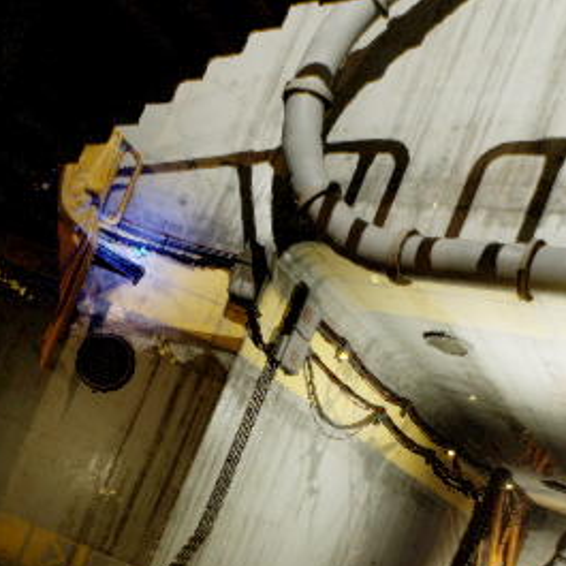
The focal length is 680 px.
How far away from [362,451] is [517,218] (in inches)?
239

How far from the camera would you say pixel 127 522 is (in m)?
8.82

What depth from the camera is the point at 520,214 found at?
8370 mm

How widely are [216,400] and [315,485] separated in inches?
133

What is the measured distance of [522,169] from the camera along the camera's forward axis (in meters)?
8.65

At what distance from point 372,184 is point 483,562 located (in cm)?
1852

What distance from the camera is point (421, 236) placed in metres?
8.55

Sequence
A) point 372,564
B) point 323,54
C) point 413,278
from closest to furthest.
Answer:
point 413,278
point 323,54
point 372,564

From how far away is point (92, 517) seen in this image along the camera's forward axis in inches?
347

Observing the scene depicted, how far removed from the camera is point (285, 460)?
35.7 feet

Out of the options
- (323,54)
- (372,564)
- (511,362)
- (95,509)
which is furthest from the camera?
(372,564)

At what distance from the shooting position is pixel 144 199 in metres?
10.3

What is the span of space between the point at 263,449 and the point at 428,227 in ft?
13.4

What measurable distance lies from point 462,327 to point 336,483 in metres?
3.76

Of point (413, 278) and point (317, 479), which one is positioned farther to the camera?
point (317, 479)

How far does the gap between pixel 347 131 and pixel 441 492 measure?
383 inches

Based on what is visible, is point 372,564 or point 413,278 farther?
point 372,564

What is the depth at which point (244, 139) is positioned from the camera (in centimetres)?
1064

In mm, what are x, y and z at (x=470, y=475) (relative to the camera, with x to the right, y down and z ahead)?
(4914, 5128, 17697)

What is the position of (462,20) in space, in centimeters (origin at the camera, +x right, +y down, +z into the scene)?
(229, -325, 1025)

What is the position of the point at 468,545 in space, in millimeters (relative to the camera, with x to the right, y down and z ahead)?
(5343, 7590, 18909)

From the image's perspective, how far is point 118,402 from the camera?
934 centimetres

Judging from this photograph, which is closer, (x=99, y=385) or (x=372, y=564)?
(x=99, y=385)
